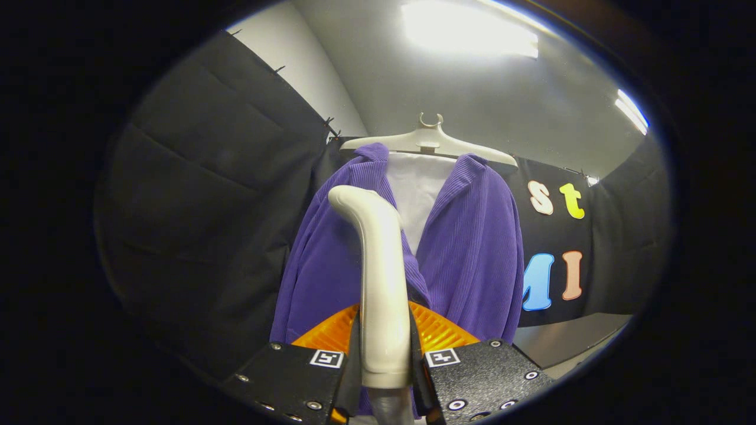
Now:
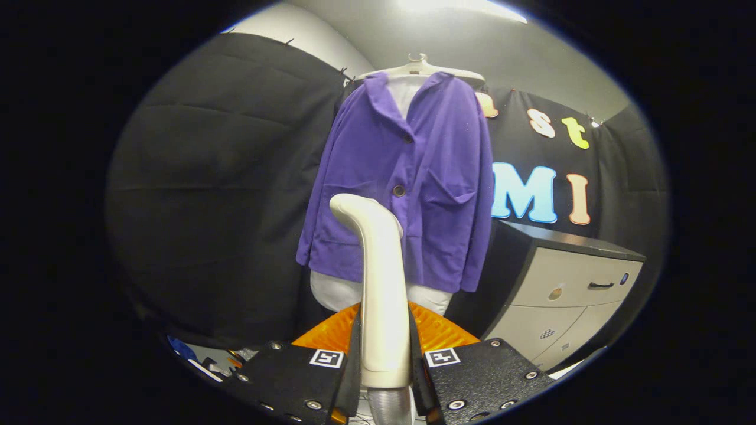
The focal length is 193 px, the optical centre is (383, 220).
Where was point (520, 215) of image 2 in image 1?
hidden
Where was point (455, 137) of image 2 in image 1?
[486, 285]
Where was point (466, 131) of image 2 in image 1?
[501, 273]
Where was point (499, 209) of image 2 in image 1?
hidden
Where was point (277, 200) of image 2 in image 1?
[235, 282]
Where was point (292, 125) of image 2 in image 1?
[258, 189]
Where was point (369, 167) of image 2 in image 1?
hidden
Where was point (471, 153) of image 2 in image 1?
[502, 306]
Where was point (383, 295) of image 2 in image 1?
moved
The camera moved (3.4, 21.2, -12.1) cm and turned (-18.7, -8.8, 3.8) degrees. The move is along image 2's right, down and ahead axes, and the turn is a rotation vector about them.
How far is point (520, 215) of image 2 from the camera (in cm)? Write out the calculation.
Same point in image 1: hidden, so can't triangulate
Estimated depth ≈ 71.0 cm
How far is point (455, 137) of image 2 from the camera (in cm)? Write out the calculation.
Same point in image 1: (486, 285)
Lens distortion: too large to triangulate
Estimated depth ≈ 34.3 cm
